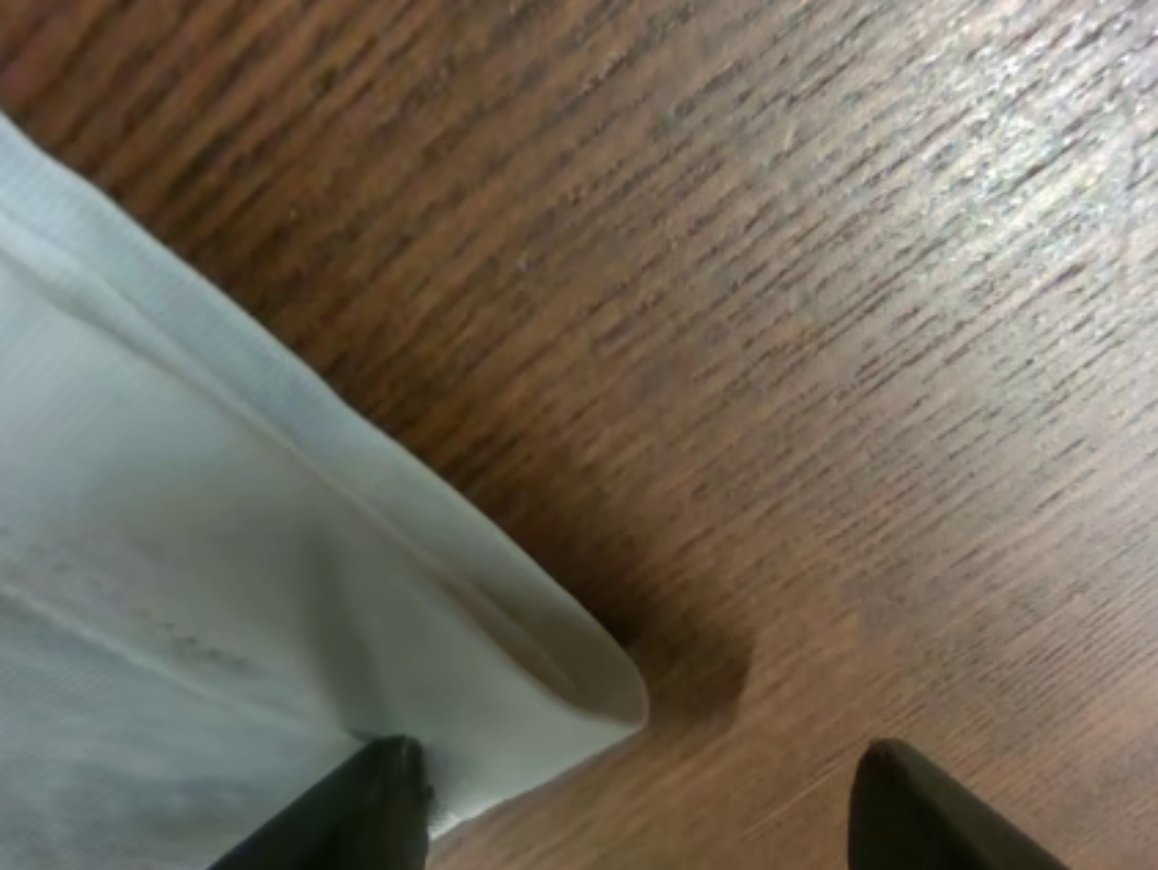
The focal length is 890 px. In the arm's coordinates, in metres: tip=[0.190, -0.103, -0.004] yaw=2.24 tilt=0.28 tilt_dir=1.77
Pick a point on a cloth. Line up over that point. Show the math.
Cloth: pixel (561, 684)
Where the gripper would land: (618, 736)
Gap right in the picture ~ -0.005 m
Gap up in the picture ~ 0.009 m
Picture right, in the arm's axes = (cos(yaw), sin(yaw)) = (cos(2.24), sin(2.24)) = (-0.620, 0.784)
Picture up, in the arm's axes = (-sin(yaw), cos(yaw)) = (-0.784, -0.620)
Move = gap right * picture right + gap up * picture up = -0.005 * (-0.620, 0.784) + 0.009 * (-0.784, -0.620) = (-0.004, -0.009) m
Goal = tip + move = (0.190, -0.103) + (-0.004, -0.009) = (0.186, -0.112) m
Distance to move = sqrt((-0.004)**2 + (-0.009)**2) = 0.010 m
Lined up to begin with (within 0.02 m)? 0.010 < 0.02, so yes
